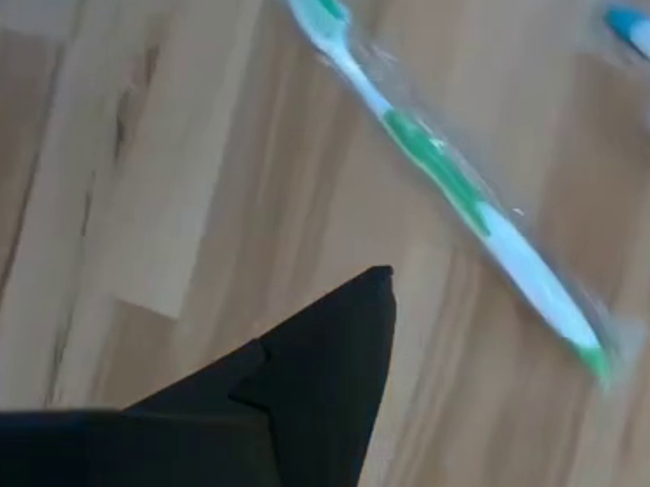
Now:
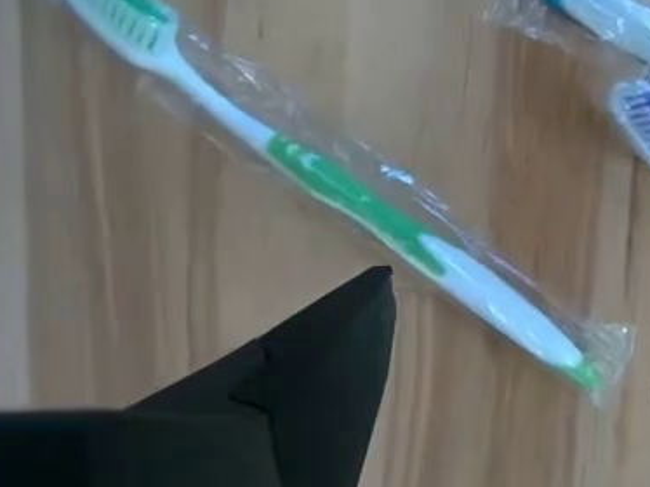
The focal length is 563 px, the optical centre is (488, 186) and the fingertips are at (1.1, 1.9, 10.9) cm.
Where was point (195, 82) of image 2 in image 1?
[350, 63]
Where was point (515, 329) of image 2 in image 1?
[542, 302]
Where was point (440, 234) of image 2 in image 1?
[492, 203]
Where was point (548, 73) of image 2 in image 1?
[611, 92]
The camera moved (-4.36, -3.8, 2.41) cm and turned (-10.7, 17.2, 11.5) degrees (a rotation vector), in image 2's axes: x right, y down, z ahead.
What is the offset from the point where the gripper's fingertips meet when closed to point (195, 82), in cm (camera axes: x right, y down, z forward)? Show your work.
In image 1: (350, 63)
Lens distortion: small
With the camera's turn undone = (350, 63) rotated by (10.7, -17.2, -11.5) degrees = (95, -24)
Shift in y = -24 - 82 = -106 px
Pixels from centre = -24 - 186 = -210 px
Depth = (focal length * move down - pixels from centre * move ahead) / shift = (563 * (-3.8) - (-210) * 2.41) / (-106) = (-2139.4 - (-506.1)) / (-106) = -1633.3 / (-106) = 15.4 cm
Right of the camera = (x - centre x) * depth / focal length = (195 - 488) * 15.4 / 563 = -8.0 cm
Down from the camera = (y - centre y) * depth / focal length = (82 - 186) * 15.4 / 563 = -2.8 cm
From the fingertips = (right, down, depth) - fingertips = (-8.0, -2.8, 15.4) - (1.1, 1.9, 10.9) = (-9.1, -4.7, 4.5) cm
Would closing now pinch that exact spot? no
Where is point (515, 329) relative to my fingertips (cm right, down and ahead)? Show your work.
In image 1: (542, 302)
Lens distortion: small
With the camera's turn undone = (542, 302) rotated by (10.7, -17.2, -11.5) degrees = (384, 200)
Shift in x = 384 - 515 = -131 px
Pixels from centre = 384 - 488 = -104 px
Depth = (focal length * move right - pixels from centre * move ahead) / shift = (563 * (-4.36) - (-104) * 2.41) / (-131) = (-2454.68 - (-250.64)) / (-131) = -2204.04 / (-131) = 16.8 cm
Right of the camera = (x - centre x) * depth / focal length = (515 - 488) * 16.8 / 563 = 0.8 cm
Down from the camera = (y - centre y) * depth / focal length = (329 - 186) * 16.8 / 563 = 4.3 cm
From the fingertips = (right, down, depth) - fingertips = (0.8, 4.3, 16.8) - (1.1, 1.9, 10.9) = (-0.3, 2.4, 5.9) cm
Would closing now pinch that exact spot? no
